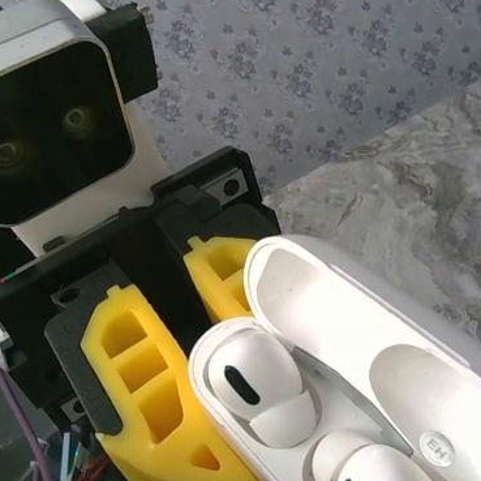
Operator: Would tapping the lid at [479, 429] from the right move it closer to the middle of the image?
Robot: yes
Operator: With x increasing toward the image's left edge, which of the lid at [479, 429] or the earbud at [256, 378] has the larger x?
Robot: the earbud
